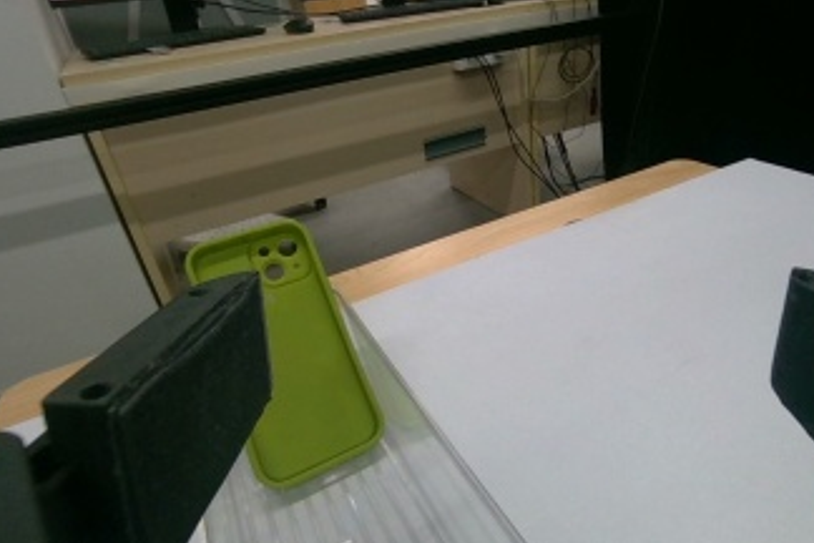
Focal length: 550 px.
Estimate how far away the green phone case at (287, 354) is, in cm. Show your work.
Actual size: about 15.2 cm
Opposite edges: (246, 233), (326, 469)
Size in pixels = sqrt((326 - 246)^2 + (469 - 233)^2) = 249 px
Distance = focal length * actual size / size in pixels = 550 * 15.2 / 249 = 33.6 cm
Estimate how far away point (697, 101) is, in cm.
138.8
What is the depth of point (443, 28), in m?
1.465
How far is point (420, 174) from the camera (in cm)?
254.9
